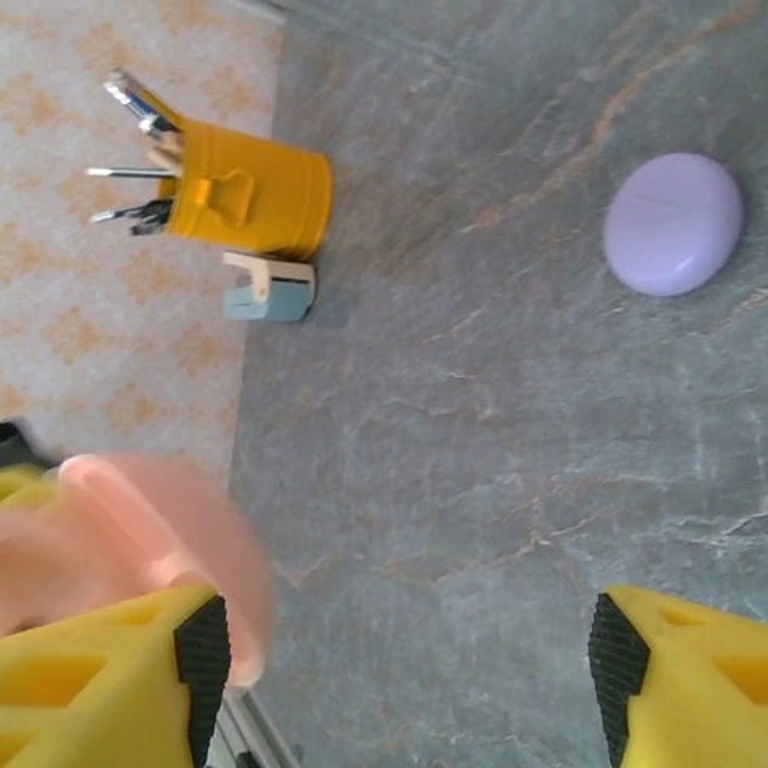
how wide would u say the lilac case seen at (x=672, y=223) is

0.047 m

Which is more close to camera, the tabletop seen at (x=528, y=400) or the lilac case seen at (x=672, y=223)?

The lilac case

